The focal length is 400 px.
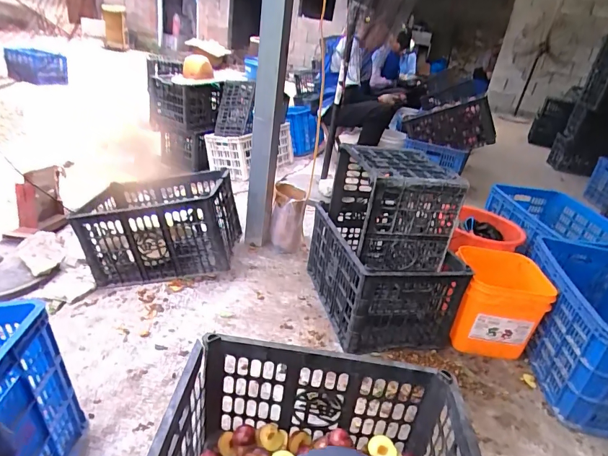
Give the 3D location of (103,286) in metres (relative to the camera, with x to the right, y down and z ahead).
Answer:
(-0.689, 0.202, 1.386)

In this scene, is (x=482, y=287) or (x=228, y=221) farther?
(x=228, y=221)

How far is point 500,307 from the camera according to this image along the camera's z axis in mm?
1163

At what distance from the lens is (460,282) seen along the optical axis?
1148 mm

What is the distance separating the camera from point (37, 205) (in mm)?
1611

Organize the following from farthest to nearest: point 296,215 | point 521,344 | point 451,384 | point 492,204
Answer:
1. point 492,204
2. point 296,215
3. point 521,344
4. point 451,384

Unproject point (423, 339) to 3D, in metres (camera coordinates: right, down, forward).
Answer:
(0.368, 0.342, 1.240)

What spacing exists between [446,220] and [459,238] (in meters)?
0.297

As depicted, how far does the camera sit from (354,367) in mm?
765

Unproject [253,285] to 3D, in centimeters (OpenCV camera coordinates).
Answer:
(-17.7, 20.1, 141.7)

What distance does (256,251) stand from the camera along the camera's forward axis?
1625 mm

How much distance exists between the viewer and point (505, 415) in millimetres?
1051

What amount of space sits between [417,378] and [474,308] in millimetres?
487

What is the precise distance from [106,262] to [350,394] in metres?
0.997

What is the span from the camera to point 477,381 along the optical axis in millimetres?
1142

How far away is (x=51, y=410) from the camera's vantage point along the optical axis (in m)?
0.748

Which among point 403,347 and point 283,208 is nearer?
point 403,347

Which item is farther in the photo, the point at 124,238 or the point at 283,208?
the point at 283,208

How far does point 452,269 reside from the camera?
3.737ft

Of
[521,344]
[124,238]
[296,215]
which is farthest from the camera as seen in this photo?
[296,215]

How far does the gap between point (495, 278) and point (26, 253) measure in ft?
5.224

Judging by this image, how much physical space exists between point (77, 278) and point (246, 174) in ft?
3.889

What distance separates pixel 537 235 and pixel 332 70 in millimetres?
1699
